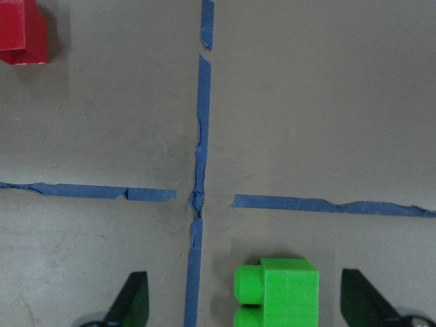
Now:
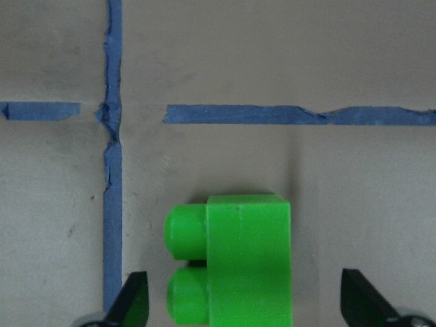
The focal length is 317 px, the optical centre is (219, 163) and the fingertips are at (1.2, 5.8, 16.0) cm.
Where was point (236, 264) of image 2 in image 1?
[283, 310]
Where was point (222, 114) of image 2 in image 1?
[271, 202]
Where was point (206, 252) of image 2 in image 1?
[264, 301]
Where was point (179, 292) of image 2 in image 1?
[243, 326]
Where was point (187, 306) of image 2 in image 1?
out of view
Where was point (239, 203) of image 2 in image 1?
[286, 269]
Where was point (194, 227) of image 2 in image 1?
[256, 283]
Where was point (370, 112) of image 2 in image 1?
[372, 205]
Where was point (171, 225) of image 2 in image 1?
[240, 281]
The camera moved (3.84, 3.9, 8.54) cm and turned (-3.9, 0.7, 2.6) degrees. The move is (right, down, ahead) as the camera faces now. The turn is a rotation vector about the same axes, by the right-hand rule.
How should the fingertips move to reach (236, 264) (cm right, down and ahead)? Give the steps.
Same point in image 1: (283, 310)
Lens distortion: small
Without the rotation = (283, 310) rotated by (3.9, -0.7, -2.6) degrees = (283, 281)
Parallax in x = 283 - 236 = 47 px
Pixels from centre = 283 - 219 = 64 px
Depth = (focal length × move right - pixels from centre × move ahead) / parallax = (317 × 3.84 - 64 × 8.54) / 47 = (1217.28 - 546.56) / 47 = 670.72 / 47 = 14.3 cm
Right of the camera = (x - centre x) × depth / focal length = (236 - 219) × 14.3 / 317 = 0.8 cm
Down from the camera = (y - centre y) × depth / focal length = (264 - 163) × 14.3 / 317 = 4.6 cm
Offset = (right, down, depth) - fingertips = (0.8, 4.6, 14.3) - (1.2, 5.8, 16.0) = (-0.4, -1.2, -1.7) cm
Would closing now pinch that exact spot? maybe
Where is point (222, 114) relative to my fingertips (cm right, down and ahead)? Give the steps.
Same point in image 1: (271, 202)
Lens distortion: small
Without the rotation = (271, 202) rotated by (3.9, -0.7, -2.6) degrees = (268, 178)
Parallax in y = 178 - 114 = 64 px
Pixels from centre = 178 - 163 = 15 px
Depth = (focal length × move down - pixels from centre × move ahead) / parallax = (317 × 3.9 - 15 × 8.54) / 64 = (1236.3 - 128.1) / 64 = 1108.2 / 64 = 17.3 cm
Right of the camera = (x - centre x) × depth / focal length = (222 - 219) × 17.3 / 317 = 0.2 cm
Down from the camera = (y - centre y) × depth / focal length = (114 - 163) × 17.3 / 317 = -2.7 cm
Offset = (right, down, depth) - fingertips = (0.2, -2.7, 17.3) - (1.2, 5.8, 16.0) = (-1.0, -8.5, 1.3) cm
Would closing now pinch that exact spot? no
